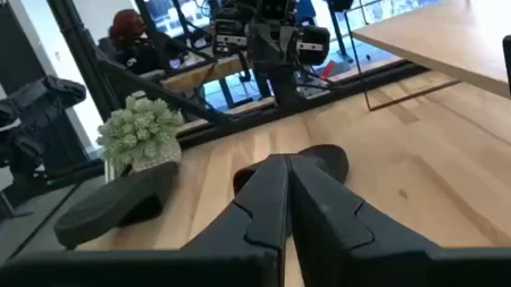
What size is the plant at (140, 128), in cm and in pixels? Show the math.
True size ≈ 14.0 cm
Edge pixels: (109, 160), (166, 103)
Apparent size = sqrt((166 - 109)^2 + (160 - 103)^2) = 81 px
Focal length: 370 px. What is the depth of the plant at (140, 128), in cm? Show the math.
Depth = focal length * true size / apparent size = 370 * 14.0 / 81 = 64.0 cm
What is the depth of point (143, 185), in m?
0.51
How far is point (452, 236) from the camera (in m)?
0.33
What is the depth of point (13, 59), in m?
3.18
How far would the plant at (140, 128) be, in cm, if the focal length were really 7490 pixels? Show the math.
Depth = focal length * true size / apparent size = 7490 * 14.0 / 81 = 1294.6 cm
